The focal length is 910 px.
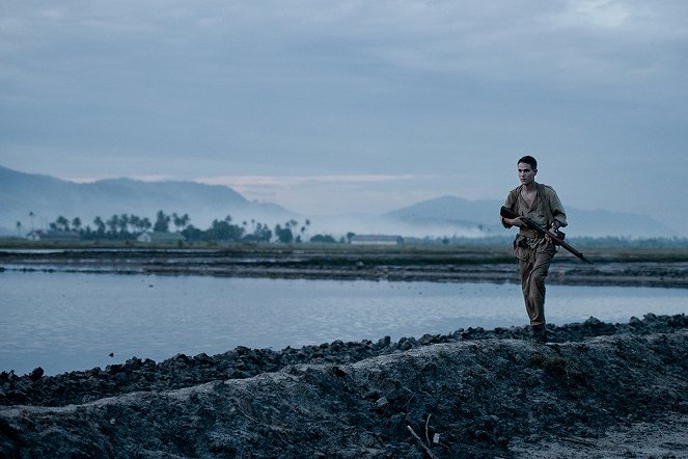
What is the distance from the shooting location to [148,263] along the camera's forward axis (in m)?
63.6

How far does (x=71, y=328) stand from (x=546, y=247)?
42.4 ft

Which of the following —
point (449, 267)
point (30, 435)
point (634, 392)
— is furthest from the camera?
point (449, 267)

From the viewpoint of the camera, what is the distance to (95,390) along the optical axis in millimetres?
8352

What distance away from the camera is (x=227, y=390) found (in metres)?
7.55

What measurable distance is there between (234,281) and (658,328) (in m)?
29.5

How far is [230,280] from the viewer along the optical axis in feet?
144

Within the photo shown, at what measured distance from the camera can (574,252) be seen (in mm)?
11156

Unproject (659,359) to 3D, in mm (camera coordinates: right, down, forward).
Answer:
(4065, 1678, 11672)

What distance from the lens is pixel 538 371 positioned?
988 centimetres

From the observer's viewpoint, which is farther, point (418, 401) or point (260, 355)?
point (260, 355)

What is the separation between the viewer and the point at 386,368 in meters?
8.81

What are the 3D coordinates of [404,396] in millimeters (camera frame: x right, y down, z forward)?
(558, 1544, 8398)

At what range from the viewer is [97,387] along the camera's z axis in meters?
8.45

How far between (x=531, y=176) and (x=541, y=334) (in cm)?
204

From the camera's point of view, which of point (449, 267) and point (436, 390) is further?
point (449, 267)

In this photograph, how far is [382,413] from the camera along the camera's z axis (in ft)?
26.3

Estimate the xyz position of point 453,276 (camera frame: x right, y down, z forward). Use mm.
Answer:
(5942, 2551, 48938)

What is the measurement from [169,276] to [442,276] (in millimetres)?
14528

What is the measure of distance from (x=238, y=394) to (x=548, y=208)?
4.76 metres

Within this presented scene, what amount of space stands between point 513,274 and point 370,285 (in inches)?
509

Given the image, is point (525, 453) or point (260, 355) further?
point (260, 355)

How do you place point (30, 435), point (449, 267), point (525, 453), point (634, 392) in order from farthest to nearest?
point (449, 267) > point (634, 392) > point (525, 453) > point (30, 435)
